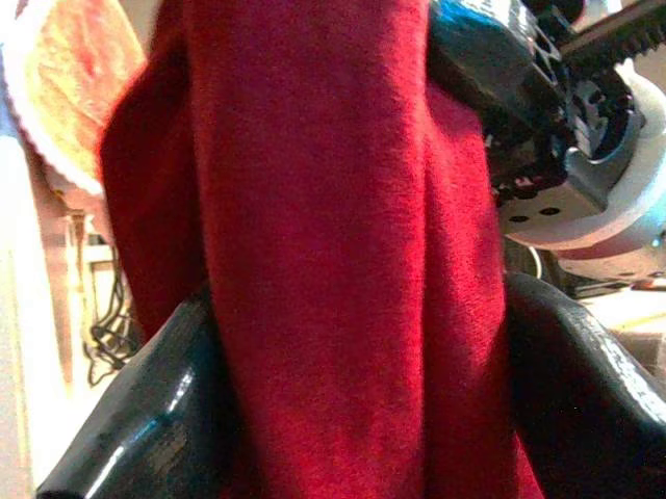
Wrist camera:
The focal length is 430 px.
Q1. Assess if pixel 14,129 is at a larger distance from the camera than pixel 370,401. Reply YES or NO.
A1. YES

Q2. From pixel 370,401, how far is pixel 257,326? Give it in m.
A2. ~0.021 m

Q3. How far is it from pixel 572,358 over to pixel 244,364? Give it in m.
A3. ~0.050 m

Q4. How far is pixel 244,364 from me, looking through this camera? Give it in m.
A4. ~0.064 m

